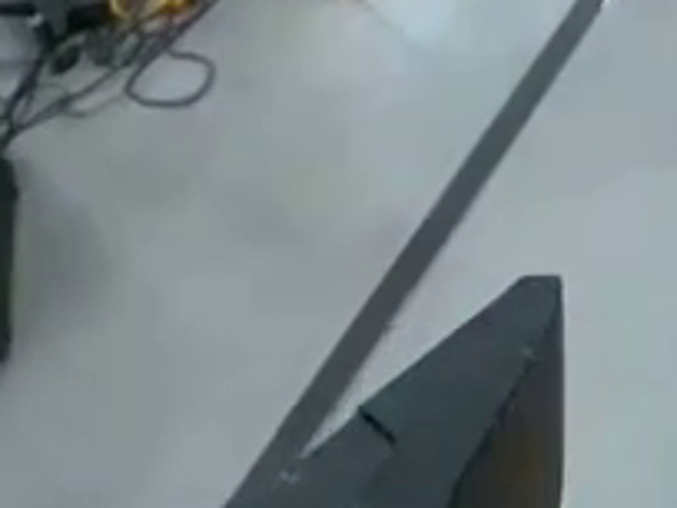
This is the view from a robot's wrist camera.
* **estimated depth of the spot at (x=253, y=439):** 6.0 feet
* **direct distance the spot at (x=313, y=366)–the spot at (x=492, y=144):** 1.7 feet
* **more distant of the spot at (x=190, y=290) / the spot at (x=21, y=41):** the spot at (x=21, y=41)
* **viewer distance to the spot at (x=87, y=97):** 9.1 feet
* **range to the spot at (x=492, y=144):** 6.5 feet
* **measured distance the spot at (x=253, y=439) to the spot at (x=21, y=41):** 5.5 feet
